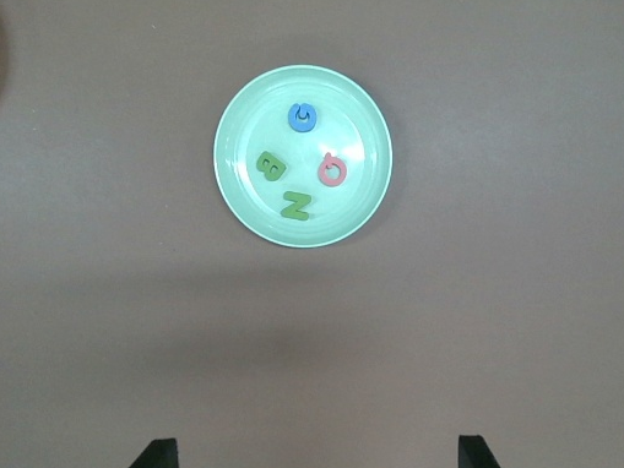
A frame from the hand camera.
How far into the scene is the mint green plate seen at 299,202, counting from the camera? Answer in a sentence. The mint green plate seen at 299,202 has a depth from the camera of 0.550 m.
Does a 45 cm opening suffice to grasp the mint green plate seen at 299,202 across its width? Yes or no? Yes.
